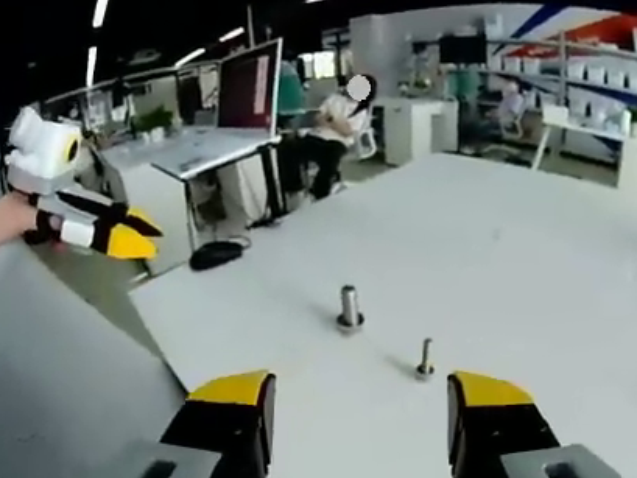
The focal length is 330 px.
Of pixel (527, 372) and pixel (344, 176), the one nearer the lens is pixel (527, 372).
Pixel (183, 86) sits 4.32 meters from the camera.
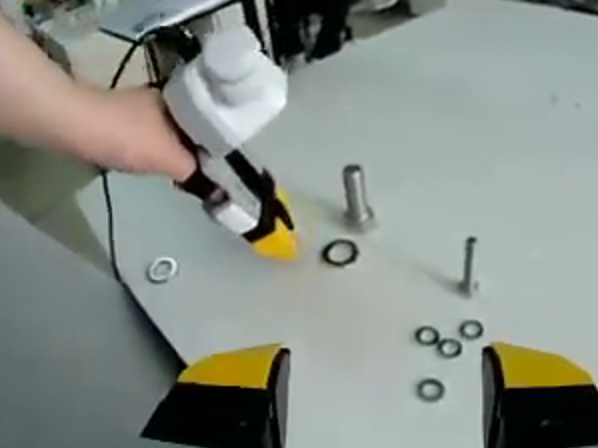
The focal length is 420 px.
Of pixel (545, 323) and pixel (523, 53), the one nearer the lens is pixel (545, 323).
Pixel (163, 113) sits 0.27 meters from the camera.
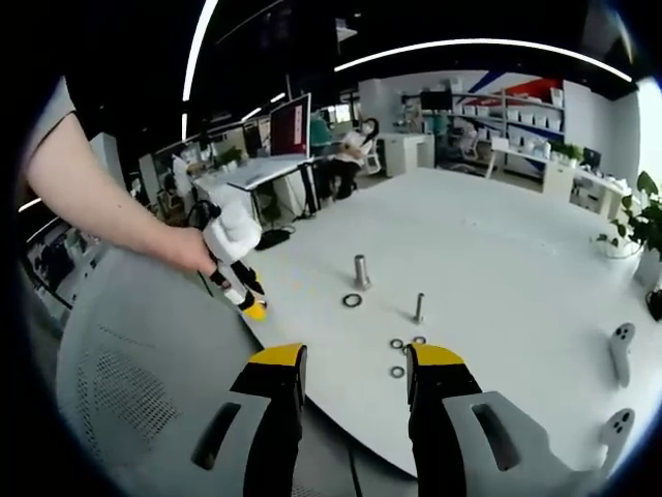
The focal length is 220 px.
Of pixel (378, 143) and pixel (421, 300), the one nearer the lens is pixel (421, 300).
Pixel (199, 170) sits 2.98 meters from the camera.
